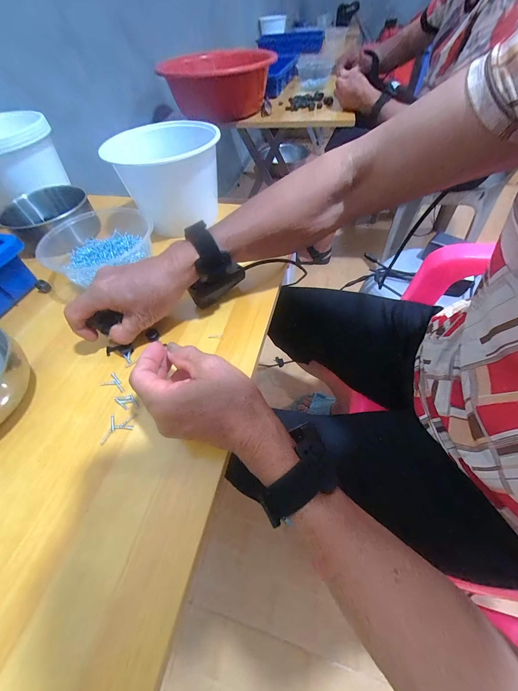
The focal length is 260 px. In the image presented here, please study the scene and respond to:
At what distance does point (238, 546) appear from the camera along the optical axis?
0.59 metres

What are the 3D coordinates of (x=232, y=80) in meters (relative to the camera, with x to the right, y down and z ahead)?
(-0.070, -0.690, 0.665)

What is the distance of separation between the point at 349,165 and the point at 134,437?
12.66 inches

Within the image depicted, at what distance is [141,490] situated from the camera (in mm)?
206

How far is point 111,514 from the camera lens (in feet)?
0.65

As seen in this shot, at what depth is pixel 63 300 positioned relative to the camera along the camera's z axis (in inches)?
13.79

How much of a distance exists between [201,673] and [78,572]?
541mm

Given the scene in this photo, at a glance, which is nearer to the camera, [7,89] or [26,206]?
[26,206]

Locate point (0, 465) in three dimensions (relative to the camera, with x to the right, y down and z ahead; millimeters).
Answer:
(-231, 107, 228)

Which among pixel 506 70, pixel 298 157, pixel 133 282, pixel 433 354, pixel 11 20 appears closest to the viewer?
pixel 506 70

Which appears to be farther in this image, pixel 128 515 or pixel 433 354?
pixel 433 354

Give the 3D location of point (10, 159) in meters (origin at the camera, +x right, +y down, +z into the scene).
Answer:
(-0.385, -0.288, 0.395)

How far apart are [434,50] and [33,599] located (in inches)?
49.84

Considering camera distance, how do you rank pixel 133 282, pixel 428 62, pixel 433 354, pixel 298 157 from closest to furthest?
1. pixel 133 282
2. pixel 433 354
3. pixel 428 62
4. pixel 298 157

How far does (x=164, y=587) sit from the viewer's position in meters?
0.17

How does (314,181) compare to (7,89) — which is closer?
(314,181)

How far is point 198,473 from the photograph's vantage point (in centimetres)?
21.2

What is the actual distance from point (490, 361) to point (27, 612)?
15.35 inches

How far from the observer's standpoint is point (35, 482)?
0.719 feet

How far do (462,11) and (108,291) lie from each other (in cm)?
109.3

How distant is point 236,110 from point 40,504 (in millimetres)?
1029

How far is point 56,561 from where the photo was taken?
18.5 centimetres

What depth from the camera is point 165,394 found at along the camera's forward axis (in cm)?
18.1
